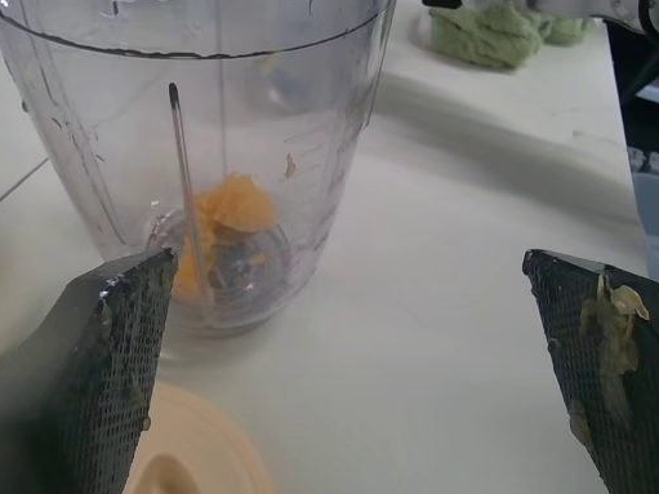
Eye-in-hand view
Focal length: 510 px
Input: From where this photo was taken, how far away is the surface at (520, 38), in meters?
Output: Roughly 0.445 meters from the viewpoint.
Input: From where this photo was taken, how far away is the surface at (237, 485), in meters?
Output: Roughly 0.197 meters from the viewpoint.
Input: From where this photo was taken, how far away is the surface at (534, 164), in meters?
Output: Roughly 0.382 meters from the viewpoint.
Input: From where this photo was taken, how far away is the surface at (516, 137), in meters?
Output: Roughly 0.403 meters from the viewpoint.
Input: From where this photo was taken, how far away is the surface at (62, 129), in meters?
Output: Roughly 0.138 meters from the viewpoint.
Input: From where this photo was taken, how far away is the surface at (538, 123), in meters?
Output: Roughly 0.421 meters from the viewpoint.
